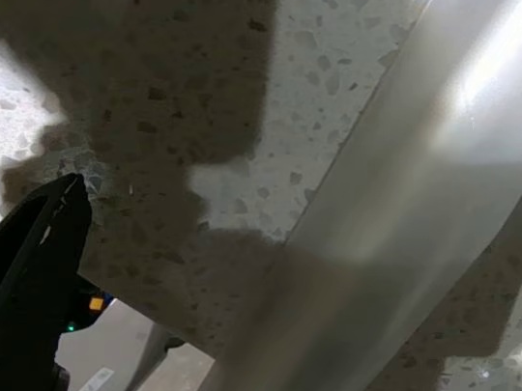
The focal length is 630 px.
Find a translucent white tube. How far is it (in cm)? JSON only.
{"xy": [459, 126], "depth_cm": 11.7}
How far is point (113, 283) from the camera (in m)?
0.150
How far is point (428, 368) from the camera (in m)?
0.163
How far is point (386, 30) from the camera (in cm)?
12.1
